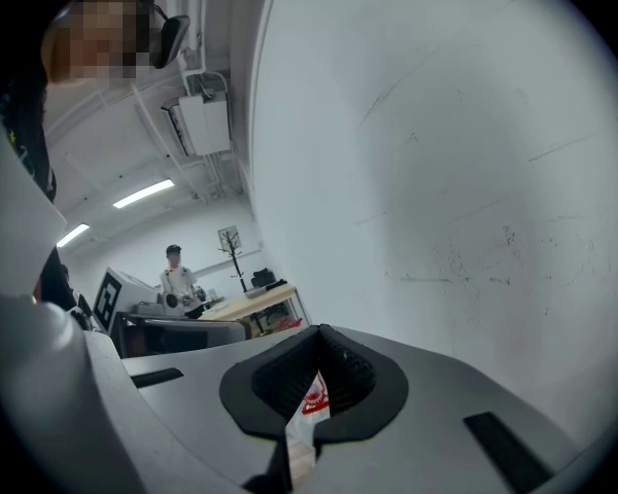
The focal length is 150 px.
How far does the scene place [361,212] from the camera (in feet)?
1.061

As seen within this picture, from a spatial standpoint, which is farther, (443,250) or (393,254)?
(393,254)

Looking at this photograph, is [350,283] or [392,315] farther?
[350,283]

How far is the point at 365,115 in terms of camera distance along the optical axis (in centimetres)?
22.2

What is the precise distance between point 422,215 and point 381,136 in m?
0.147

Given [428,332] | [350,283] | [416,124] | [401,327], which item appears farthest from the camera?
[350,283]

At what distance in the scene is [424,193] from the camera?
179mm

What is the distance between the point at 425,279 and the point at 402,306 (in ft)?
0.302

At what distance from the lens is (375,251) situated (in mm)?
315

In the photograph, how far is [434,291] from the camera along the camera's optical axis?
200 mm

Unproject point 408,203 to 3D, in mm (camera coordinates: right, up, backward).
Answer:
(153, 68, -210)

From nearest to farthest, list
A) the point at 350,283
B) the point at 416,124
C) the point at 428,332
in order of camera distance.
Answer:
1. the point at 416,124
2. the point at 428,332
3. the point at 350,283

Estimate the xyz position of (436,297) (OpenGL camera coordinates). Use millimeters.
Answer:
(203, -82, -199)

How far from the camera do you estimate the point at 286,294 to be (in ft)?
4.387

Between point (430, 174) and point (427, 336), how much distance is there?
0.918 feet

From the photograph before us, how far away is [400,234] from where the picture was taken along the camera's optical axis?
0.793 ft

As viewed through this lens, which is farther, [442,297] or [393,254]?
[393,254]

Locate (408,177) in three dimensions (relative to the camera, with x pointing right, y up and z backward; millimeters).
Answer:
(147, 105, -196)

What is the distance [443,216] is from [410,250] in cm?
8.2

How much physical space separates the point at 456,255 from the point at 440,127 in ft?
0.545

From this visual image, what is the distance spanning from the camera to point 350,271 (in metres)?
0.429

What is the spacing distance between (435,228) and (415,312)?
16.5cm

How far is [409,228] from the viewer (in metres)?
0.221
